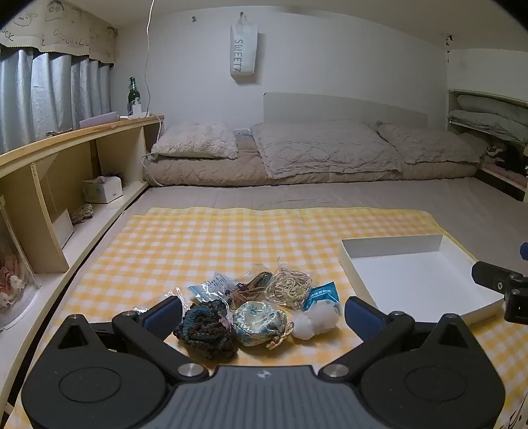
1. Would the green bottle near [133, 97] take up less of the picture if it were relocated to the blue-patterned silk pouch's position?
no
2. If I tell someone to run a cable straight from the camera to one object, which needs less cable, the blue-patterned silk pouch or the green bottle near [133, 97]?
the blue-patterned silk pouch
3. Imagine looking back at the camera from the far side of the scene. Would the green bottle near [133, 97] be on your right or left compared to the blue-patterned silk pouch?
right
4. After a horizontal flip of the image, would the blue-patterned silk pouch sit on the right side of the green bottle near [133, 97]?
no
